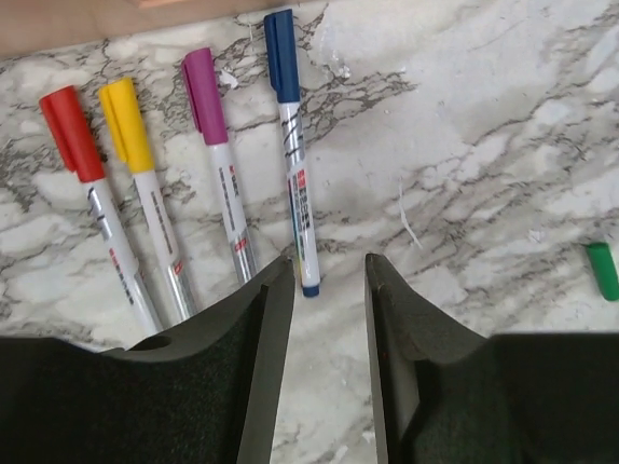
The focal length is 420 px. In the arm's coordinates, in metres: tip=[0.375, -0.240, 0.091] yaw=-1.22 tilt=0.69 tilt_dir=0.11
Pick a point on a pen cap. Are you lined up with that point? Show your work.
Pen cap: pixel (60, 108)
Going straight down, the gripper lands at: (307, 221)
Gap right in the image ~ -0.102 m
Gap up in the image ~ 0.055 m
Image right, in the arm's axes = (cos(yaw), sin(yaw)) = (cos(-1.22), sin(-1.22)) = (0.344, -0.939)
Image up, in the arm's axes = (-sin(yaw), cos(yaw)) = (0.939, 0.344)
Move = gap right * image right + gap up * image up = -0.102 * (0.344, -0.939) + 0.055 * (0.939, 0.344) = (0.017, 0.115) m
Target = tip + move = (0.375, -0.240) + (0.017, 0.115) = (0.392, -0.125) m
Length of the move = sqrt(0.017**2 + 0.115**2) = 0.116 m
Lined up (within 0.02 m)? 0.116 >= 0.02, so no
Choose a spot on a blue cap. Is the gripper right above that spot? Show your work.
Blue cap: pixel (278, 27)
Going straight down, the gripper lands at: (307, 221)
Gap right in the image ~ -0.011 m
Gap up in the image ~ 0.089 m
Image right, in the arm's axes = (cos(yaw), sin(yaw)) = (cos(-1.22), sin(-1.22)) = (0.344, -0.939)
Image up, in the arm's axes = (-sin(yaw), cos(yaw)) = (0.939, 0.344)
Move = gap right * image right + gap up * image up = -0.011 * (0.344, -0.939) + 0.089 * (0.939, 0.344) = (0.080, 0.041) m
Target = tip + move = (0.375, -0.240) + (0.080, 0.041) = (0.455, -0.199) m
Length of the move = sqrt(0.080**2 + 0.041**2) = 0.090 m
Lined up (within 0.02 m)? 0.090 >= 0.02, so no
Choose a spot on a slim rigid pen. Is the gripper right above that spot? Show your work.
Slim rigid pen: pixel (119, 97)
Going straight down, the gripper lands at: (307, 221)
Gap right in the image ~ -0.080 m
Gap up in the image ~ 0.059 m
Image right, in the arm's axes = (cos(yaw), sin(yaw)) = (cos(-1.22), sin(-1.22)) = (0.344, -0.939)
Image up, in the arm's axes = (-sin(yaw), cos(yaw)) = (0.939, 0.344)
Move = gap right * image right + gap up * image up = -0.080 * (0.344, -0.939) + 0.059 * (0.939, 0.344) = (0.028, 0.095) m
Target = tip + move = (0.375, -0.240) + (0.028, 0.095) = (0.403, -0.145) m
Length of the move = sqrt(0.028**2 + 0.095**2) = 0.099 m
Lined up (within 0.02 m)? 0.099 >= 0.02, so no
